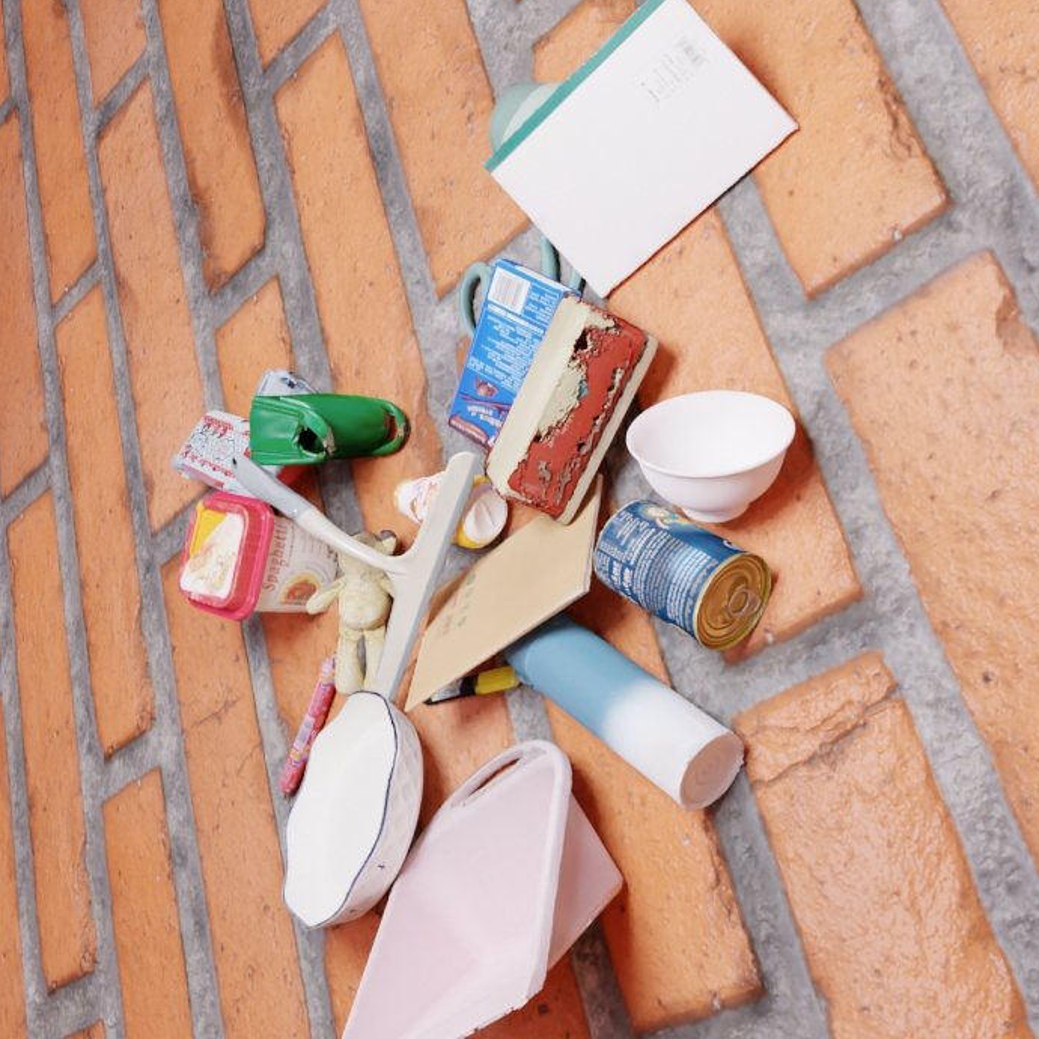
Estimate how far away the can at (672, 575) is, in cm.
101.1
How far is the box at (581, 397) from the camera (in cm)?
110.5
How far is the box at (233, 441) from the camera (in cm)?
143.5
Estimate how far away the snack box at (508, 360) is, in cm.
118.8
